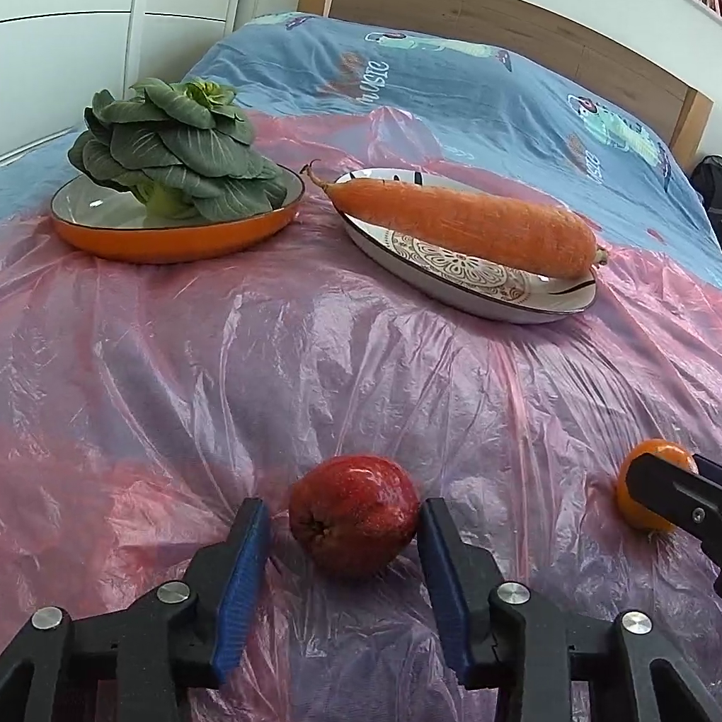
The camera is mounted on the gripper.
Operator: Give your best guess for how wide the small red fruit at (355, 510) is. [millimeters]
Robot: 33 mm
Operator: Depth estimate for the carrot, please. [millimeters]
Robot: 237 mm
Operator: i need the depth for the small red fruit at (355, 510)
[millimeters]
Robot: 104 mm
Operator: Depth to the pink plastic sheet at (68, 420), please. [millimeters]
Robot: 115 mm
